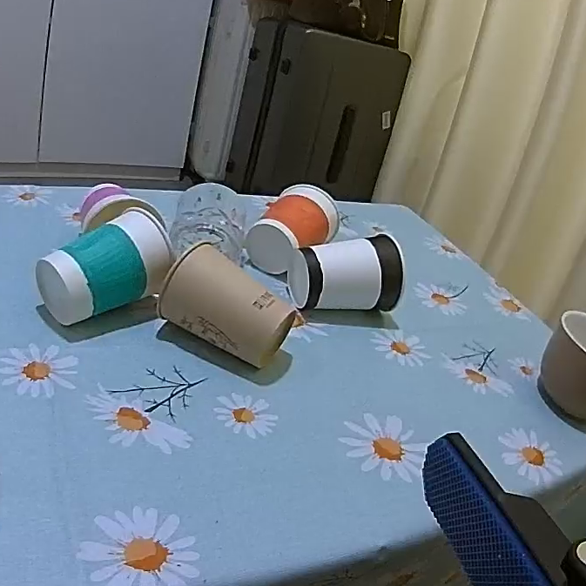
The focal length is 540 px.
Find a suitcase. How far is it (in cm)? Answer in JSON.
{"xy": [319, 100], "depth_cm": 129.4}
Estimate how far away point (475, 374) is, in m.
0.440
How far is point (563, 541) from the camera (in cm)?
7.0
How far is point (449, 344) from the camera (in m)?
0.475
